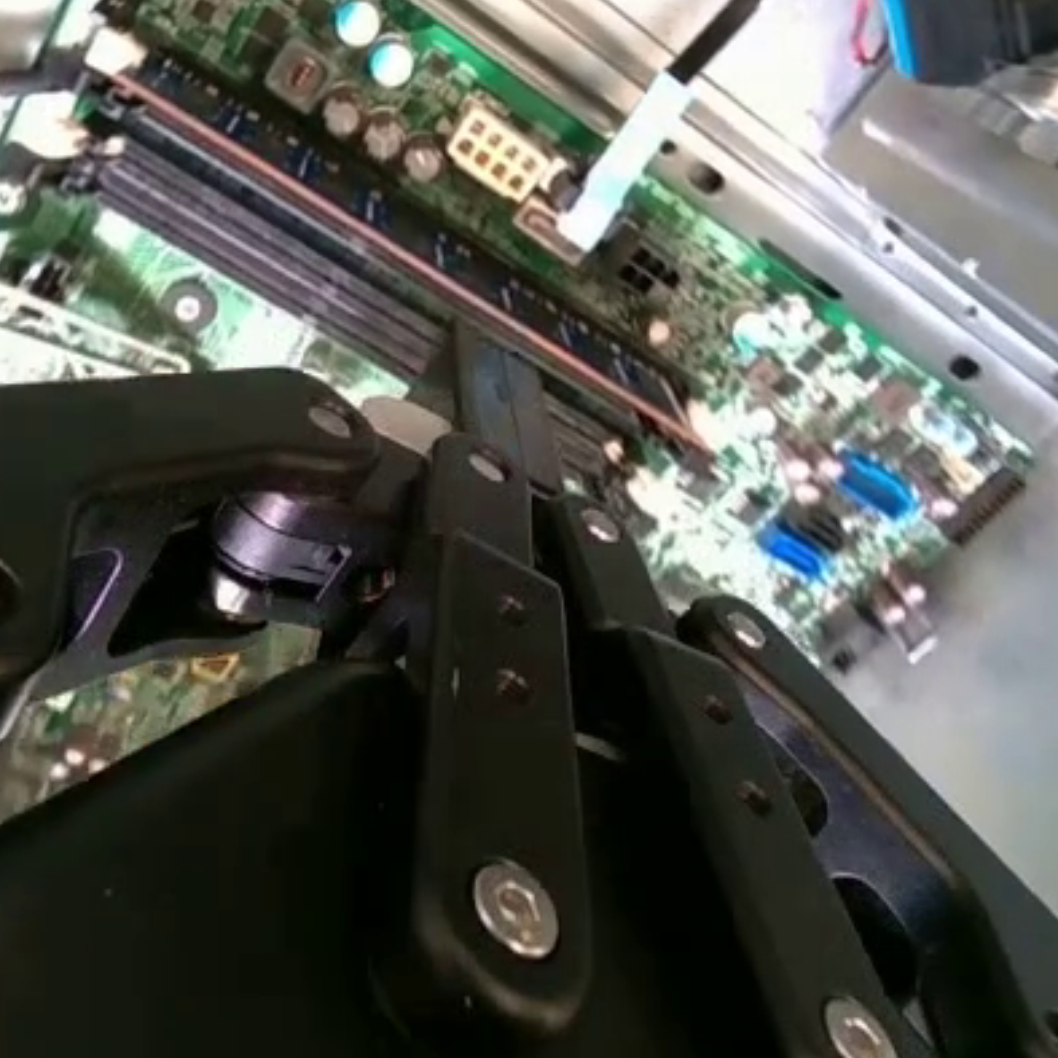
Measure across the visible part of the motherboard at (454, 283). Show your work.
Actual span ≈ 24.3 cm
Endpoints: (26, 99), (993, 515)
Span in pixels = √((993 - 26)² + (515 - 99)²) = 1053 px
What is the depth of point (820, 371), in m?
0.250
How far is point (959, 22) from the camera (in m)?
0.178
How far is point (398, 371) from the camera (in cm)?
24.0
